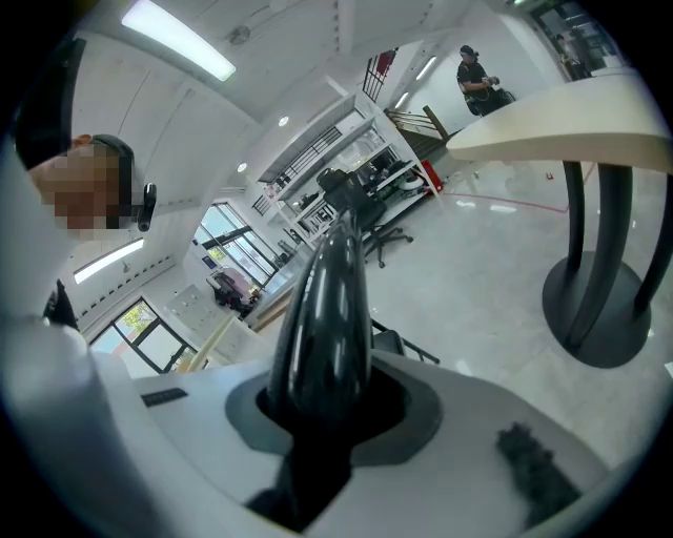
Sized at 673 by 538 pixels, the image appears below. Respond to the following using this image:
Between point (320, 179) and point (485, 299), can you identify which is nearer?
point (485, 299)

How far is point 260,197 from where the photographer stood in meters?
7.562

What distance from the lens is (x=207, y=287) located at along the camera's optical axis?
355.9 centimetres

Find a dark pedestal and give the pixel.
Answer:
(594, 305)

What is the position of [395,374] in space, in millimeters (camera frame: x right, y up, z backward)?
(30, -55, -73)

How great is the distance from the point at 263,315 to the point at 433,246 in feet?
11.000

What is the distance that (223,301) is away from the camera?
11.856 feet

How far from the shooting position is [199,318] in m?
2.708

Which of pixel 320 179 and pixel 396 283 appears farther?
pixel 320 179

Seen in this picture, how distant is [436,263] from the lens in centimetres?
112.1

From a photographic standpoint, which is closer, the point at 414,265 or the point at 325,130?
the point at 414,265

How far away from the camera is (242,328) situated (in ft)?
4.752

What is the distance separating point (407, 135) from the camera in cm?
421.3

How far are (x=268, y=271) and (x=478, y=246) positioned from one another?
7092 mm

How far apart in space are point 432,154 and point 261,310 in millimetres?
6261

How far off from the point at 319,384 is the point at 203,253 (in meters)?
5.629

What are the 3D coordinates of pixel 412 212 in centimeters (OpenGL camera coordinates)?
(107.1, 84.7, -211.2)

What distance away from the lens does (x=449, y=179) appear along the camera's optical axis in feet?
6.735
